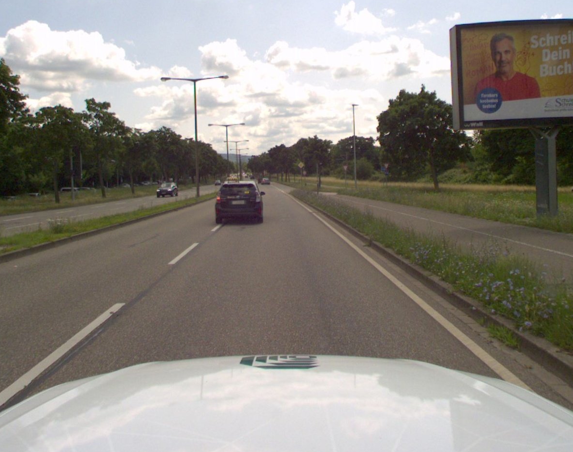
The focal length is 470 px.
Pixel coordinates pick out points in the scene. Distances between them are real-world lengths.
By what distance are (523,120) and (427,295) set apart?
8.46 m

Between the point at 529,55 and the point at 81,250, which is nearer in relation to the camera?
the point at 81,250

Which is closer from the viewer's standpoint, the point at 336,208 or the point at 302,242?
the point at 302,242

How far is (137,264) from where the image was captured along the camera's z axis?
8.80 m

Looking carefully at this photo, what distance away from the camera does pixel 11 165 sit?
63186 millimetres

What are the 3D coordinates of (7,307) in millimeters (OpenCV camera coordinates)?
(-3495, 988, 5876)

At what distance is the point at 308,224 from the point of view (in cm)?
1648

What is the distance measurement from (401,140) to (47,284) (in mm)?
45927

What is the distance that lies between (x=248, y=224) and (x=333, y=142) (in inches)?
2192

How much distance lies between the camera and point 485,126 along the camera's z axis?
1270 cm

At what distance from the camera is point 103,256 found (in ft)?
32.5

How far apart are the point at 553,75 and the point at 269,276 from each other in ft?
33.6

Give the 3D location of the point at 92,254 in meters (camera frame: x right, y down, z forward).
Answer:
(-4.16, 0.59, 10.00)

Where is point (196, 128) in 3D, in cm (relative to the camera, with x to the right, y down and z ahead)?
(-748, -807, 3794)

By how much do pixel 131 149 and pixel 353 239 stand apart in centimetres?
5583

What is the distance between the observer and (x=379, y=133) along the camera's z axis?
48.9 m

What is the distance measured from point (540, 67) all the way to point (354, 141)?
32.3 metres

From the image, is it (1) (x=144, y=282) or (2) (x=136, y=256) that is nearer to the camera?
(1) (x=144, y=282)

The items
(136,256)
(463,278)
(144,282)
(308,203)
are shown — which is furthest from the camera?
(308,203)

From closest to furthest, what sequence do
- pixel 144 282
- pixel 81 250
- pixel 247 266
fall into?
pixel 144 282, pixel 247 266, pixel 81 250

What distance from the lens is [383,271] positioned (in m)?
7.92

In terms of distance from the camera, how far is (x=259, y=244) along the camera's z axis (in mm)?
11473

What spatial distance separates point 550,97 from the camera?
1267 centimetres
